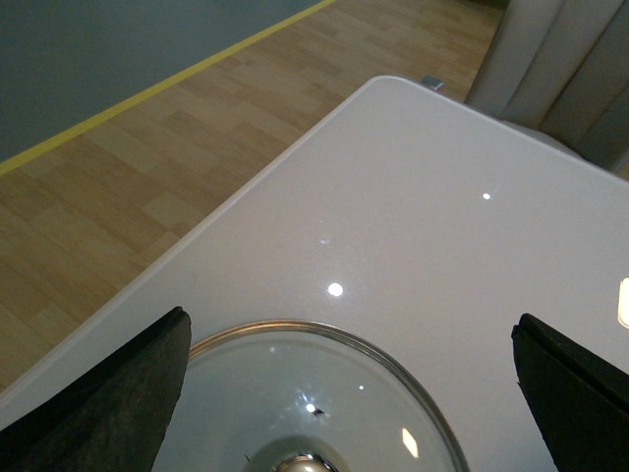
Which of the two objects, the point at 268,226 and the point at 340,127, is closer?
the point at 268,226

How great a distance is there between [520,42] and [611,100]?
281mm

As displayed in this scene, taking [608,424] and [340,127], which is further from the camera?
[340,127]

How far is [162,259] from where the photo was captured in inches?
13.34

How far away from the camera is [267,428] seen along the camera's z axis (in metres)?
0.26

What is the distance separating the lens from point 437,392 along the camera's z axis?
0.973 feet

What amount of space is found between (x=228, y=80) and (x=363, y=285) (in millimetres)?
1785

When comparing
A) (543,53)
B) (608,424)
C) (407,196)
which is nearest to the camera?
(608,424)

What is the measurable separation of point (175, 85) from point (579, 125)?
1596mm

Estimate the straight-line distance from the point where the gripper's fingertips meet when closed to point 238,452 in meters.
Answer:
0.20

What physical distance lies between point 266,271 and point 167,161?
4.205ft

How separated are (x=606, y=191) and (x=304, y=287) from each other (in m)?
0.43

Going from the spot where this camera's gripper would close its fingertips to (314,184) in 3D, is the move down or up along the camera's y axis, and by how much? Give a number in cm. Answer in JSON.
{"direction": "up", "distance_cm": 8.2}

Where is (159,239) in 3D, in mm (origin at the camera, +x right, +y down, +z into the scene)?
(-496, -3, 1263)

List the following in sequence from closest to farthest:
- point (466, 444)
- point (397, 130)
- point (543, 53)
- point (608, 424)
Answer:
1. point (608, 424)
2. point (466, 444)
3. point (397, 130)
4. point (543, 53)

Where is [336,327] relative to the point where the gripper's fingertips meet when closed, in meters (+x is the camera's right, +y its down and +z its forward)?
(0.010, 0.049, 0.214)

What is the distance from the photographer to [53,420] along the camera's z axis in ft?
0.20

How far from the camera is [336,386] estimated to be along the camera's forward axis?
11.34 inches

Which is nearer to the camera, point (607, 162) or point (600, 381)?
point (600, 381)

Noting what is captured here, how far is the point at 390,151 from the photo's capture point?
1.600 ft

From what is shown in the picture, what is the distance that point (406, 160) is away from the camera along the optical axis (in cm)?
48.1

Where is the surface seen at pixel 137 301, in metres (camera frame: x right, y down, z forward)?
(-0.142, 0.049, 0.314)

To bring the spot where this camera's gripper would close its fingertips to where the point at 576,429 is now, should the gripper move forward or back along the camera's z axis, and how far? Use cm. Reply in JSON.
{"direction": "back", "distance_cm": 2.3}

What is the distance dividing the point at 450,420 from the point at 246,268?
0.657 ft

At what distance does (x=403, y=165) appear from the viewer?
1.557 feet

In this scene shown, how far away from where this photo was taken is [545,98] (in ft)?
3.58

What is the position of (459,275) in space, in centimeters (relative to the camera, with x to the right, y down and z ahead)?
(14.2, 3.4, 37.9)
